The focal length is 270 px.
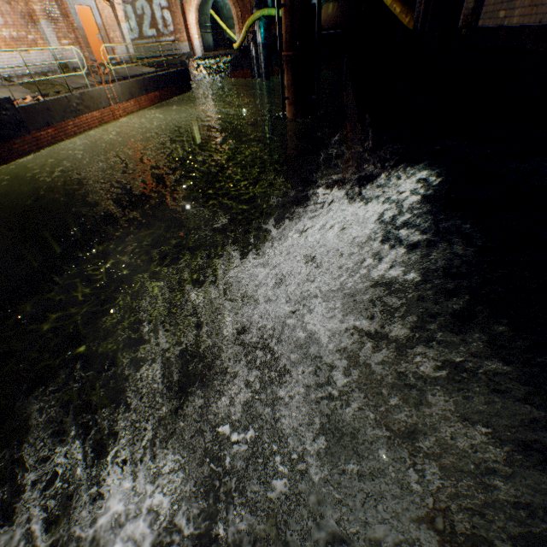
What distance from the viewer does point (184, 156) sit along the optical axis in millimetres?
17344

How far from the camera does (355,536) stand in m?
3.64

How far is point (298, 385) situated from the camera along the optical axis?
5.80 metres

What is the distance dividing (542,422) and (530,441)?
0.10m

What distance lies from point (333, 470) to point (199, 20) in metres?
32.1

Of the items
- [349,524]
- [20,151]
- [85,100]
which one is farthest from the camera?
[85,100]

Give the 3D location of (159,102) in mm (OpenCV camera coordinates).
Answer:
(-6215, -9335, 14898)

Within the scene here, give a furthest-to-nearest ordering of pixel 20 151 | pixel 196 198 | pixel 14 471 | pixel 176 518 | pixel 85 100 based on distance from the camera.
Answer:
pixel 196 198, pixel 85 100, pixel 20 151, pixel 14 471, pixel 176 518

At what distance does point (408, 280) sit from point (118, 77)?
17660 mm

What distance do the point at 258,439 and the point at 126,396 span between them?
343cm

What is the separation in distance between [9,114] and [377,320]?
11.6 metres

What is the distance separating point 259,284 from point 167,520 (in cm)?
597

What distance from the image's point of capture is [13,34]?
393 inches

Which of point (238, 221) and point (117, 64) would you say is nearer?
point (238, 221)

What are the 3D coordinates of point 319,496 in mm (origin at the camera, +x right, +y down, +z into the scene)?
(699, 3403, 4180)

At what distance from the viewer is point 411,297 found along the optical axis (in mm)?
1603

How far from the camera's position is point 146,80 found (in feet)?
45.0

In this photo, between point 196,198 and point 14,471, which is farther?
point 196,198

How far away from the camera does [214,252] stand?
34.8 ft

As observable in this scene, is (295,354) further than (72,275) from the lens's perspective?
No

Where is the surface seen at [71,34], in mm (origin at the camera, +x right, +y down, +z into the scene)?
(-8984, -10618, 12156)

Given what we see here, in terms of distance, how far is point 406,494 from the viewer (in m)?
1.72

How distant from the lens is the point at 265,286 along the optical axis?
8.72 m
